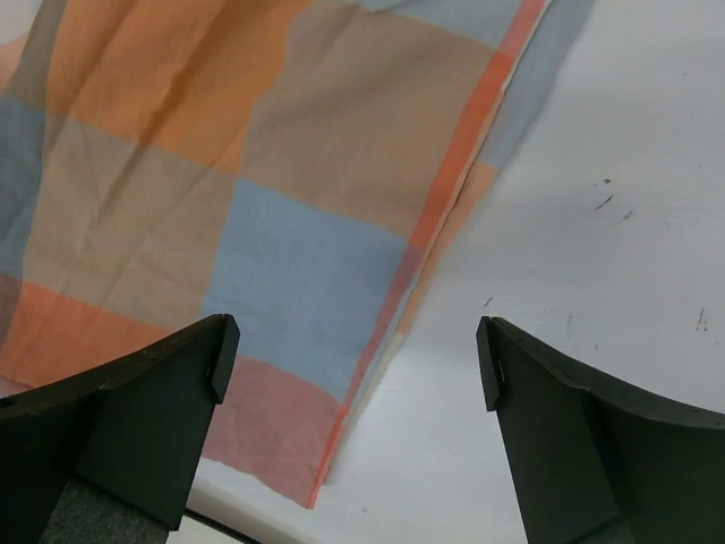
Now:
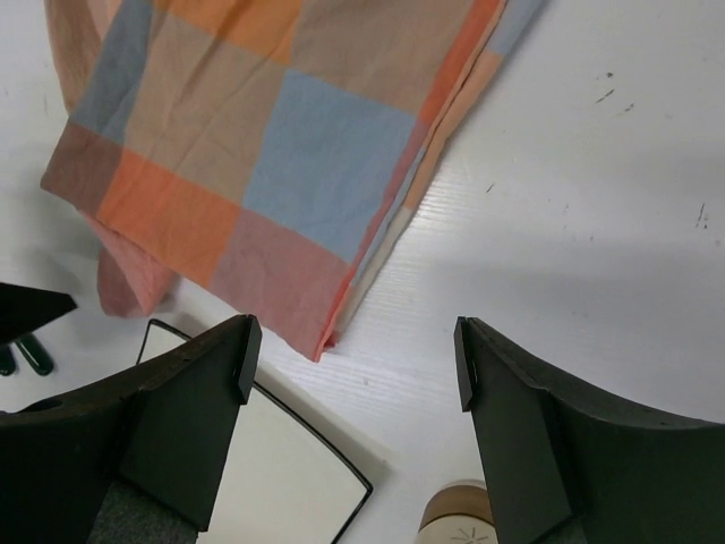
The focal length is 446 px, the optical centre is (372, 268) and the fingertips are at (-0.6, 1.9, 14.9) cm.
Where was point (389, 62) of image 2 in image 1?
[367, 176]
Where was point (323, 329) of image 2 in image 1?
[316, 474]
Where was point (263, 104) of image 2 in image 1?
[210, 222]
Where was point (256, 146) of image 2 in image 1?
[206, 271]
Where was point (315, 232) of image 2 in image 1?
[292, 364]
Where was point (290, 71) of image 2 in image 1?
[242, 184]
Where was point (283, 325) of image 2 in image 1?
[265, 472]
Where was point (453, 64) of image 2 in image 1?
[444, 178]
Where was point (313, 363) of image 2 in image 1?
[306, 509]
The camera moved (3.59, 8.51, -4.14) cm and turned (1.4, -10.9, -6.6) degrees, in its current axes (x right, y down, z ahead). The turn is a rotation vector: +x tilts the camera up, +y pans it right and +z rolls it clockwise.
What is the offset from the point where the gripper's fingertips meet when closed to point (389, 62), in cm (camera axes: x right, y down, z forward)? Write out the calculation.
In image 1: (367, 176)
Lens distortion: small
Corrected for the turn = (367, 176) rotated by (-1.4, 10.9, 6.6) degrees = (463, 191)
Shift in y = 191 − 62 = 129 px
Pixels from centre = 191 − 268 = -77 px
Depth = (focal length × move down − pixels from centre × move ahead) / shift = (446 × 8.51 − (-77) × (-4.14)) / 129 = (3795.46 − 318.78) / 129 = 3476.68 / 129 = 27.0 cm
Right of the camera = (x − centre x) × depth / focal length = (389 − 372) × 27.0 / 446 = 1.0 cm
Down from the camera = (y − centre y) × depth / focal length = (62 − 268) × 27.0 / 446 = -12.5 cm
From the fingertips = (right, down, depth) − fingertips = (1.0, -12.5, 27.0) − (-0.6, 1.9, 14.9) = (1.6, -14.4, 12.1) cm
Would closing now pinch that exact spot? no
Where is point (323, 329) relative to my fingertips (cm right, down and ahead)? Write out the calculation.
In image 1: (316, 474)
Lens distortion: small
Corrected for the turn = (316, 474) rotated by (-1.4, 10.9, 6.6) degrees = (377, 482)
Shift in y = 482 − 329 = 153 px
Pixels from centre = 482 − 268 = 214 px
Depth = (focal length × move down − pixels from centre × move ahead) / shift = (446 × 8.51 − 214 × (-4.14)) / 153 = (3795.46 − (-885.96)) / 153 = 4681.42 / 153 = 30.6 cm
Right of the camera = (x − centre x) × depth / focal length = (323 − 372) × 30.6 / 446 = -3.4 cm
Down from the camera = (y − centre y) × depth / focal length = (329 − 268) × 30.6 / 446 = 4.2 cm
From the fingertips = (right, down, depth) − fingertips = (-3.4, 4.2, 30.6) − (-0.6, 1.9, 14.9) = (-2.8, 2.3, 15.7) cm
Would closing now pinch that exact spot? no
